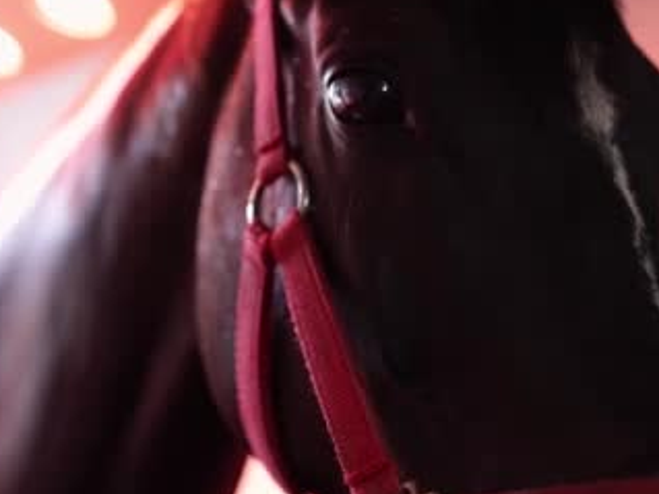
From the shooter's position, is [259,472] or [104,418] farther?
[259,472]

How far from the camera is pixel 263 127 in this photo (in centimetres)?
54

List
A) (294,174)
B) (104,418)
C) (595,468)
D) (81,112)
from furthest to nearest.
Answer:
(81,112) > (104,418) > (294,174) > (595,468)

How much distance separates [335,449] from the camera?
1.60 ft

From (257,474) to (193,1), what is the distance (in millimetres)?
1070

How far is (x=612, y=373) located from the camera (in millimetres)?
428

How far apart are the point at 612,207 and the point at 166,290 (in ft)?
0.87

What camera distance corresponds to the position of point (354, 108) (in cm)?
49

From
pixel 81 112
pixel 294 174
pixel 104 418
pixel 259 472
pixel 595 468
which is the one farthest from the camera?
pixel 259 472

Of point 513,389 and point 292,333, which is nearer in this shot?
point 513,389

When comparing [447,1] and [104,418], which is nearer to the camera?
[447,1]

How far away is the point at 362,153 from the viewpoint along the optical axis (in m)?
0.49

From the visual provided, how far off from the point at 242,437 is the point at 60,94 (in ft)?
5.51

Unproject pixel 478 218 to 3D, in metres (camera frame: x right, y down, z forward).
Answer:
(0.06, -0.01, 0.46)

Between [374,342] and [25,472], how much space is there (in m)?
0.26

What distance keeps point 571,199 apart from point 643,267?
0.04 metres

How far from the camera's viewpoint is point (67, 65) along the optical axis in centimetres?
209

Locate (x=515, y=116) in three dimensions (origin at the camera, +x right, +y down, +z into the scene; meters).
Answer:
(0.08, -0.06, 0.46)

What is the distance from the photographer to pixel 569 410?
0.43m

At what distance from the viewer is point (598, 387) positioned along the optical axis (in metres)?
0.43

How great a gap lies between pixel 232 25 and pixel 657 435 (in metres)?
0.33

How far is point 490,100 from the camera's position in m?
0.47

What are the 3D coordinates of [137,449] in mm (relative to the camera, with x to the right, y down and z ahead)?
(-109, 115, 616)
